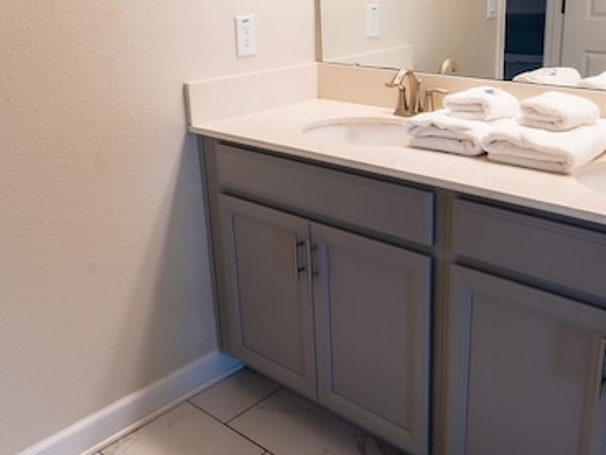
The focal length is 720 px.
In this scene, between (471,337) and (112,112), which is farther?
(112,112)

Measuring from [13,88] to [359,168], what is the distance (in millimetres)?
789

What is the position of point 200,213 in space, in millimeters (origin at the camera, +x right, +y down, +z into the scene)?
(-298, -40, 2127)

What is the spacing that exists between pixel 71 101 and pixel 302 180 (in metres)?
0.58

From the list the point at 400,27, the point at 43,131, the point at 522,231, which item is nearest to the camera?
the point at 522,231

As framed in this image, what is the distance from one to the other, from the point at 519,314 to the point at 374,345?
44cm

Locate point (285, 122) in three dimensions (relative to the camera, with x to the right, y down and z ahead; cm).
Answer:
(-5, -29, 203)

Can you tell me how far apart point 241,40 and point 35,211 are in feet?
2.47

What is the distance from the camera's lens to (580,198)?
4.22 ft

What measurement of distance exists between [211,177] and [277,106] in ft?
1.07

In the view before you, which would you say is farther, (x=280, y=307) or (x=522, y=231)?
(x=280, y=307)

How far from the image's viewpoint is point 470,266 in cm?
148

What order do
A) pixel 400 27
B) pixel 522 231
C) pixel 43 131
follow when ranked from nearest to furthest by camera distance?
pixel 522 231 < pixel 43 131 < pixel 400 27

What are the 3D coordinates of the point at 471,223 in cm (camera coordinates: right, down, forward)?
(34, -1, 144)

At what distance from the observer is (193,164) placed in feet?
6.83

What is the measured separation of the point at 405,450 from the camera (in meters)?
1.77

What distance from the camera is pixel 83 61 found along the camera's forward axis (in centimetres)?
177

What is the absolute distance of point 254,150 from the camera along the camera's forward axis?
190cm

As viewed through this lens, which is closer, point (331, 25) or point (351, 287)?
point (351, 287)

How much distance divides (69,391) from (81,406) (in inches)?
2.5

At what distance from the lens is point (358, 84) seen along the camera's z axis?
2238 millimetres

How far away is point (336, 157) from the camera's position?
1.64m

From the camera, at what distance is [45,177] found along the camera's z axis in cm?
176
